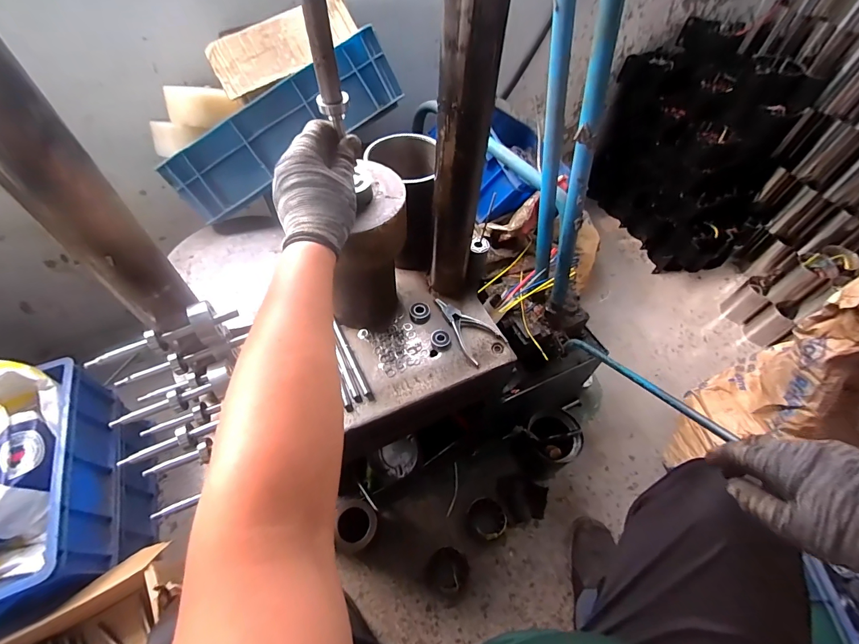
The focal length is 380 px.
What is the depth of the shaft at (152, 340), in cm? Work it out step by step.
Opposite edges: (84, 366), (237, 310)
Actual size across the line of sight: about 19.0 cm
Size in the image = sqrt((237 - 84)^2 + (366 - 310)^2) = 163 px
Depth = focal length * actual size / size in the image = 380 * 19.0 / 163 = 44.3 cm
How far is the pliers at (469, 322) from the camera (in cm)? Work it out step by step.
Opposite edges: (434, 298), (505, 341)
Actual size across the line of sight: about 13.6 cm
Size in the image = sqrt((505 - 434)^2 + (341 - 298)^2) = 83 px
Depth = focal length * actual size / size in the image = 380 * 13.6 / 83 = 62.3 cm
